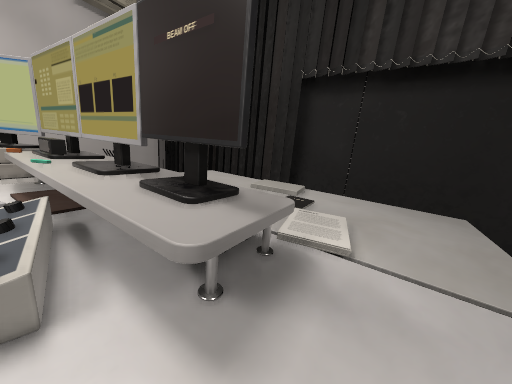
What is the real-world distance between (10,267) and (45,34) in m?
2.833

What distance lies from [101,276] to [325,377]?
42.2 centimetres

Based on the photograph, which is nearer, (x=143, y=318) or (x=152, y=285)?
(x=143, y=318)

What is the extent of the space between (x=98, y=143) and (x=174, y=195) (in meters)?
2.712

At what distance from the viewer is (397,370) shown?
27.0cm

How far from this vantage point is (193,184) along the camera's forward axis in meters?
0.507

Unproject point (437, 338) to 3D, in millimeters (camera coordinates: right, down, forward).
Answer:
(295, 238, 325)

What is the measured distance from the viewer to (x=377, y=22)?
4.522ft

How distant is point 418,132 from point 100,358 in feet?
6.298

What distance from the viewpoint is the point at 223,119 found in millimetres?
382

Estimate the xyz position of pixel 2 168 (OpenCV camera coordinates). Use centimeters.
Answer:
(-125.7, -11.6, 99.1)

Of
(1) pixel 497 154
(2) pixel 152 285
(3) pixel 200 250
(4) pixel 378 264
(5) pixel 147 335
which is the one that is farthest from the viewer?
(1) pixel 497 154

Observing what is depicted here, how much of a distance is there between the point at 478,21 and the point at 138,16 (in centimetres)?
176.0

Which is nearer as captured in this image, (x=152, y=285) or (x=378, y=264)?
(x=152, y=285)

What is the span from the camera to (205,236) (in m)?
0.274

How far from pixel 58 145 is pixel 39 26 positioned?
207.1 centimetres

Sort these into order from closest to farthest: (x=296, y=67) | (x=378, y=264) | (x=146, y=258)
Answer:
1. (x=146, y=258)
2. (x=378, y=264)
3. (x=296, y=67)

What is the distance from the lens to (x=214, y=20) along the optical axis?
0.363 m

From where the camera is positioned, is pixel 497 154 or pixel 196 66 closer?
pixel 196 66

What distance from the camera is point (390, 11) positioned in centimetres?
134.5

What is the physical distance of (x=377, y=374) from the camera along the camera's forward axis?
0.861 feet

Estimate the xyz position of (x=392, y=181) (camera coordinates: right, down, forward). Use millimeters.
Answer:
(1069, -82, 1566)

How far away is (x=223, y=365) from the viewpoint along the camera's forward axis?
25.6 centimetres
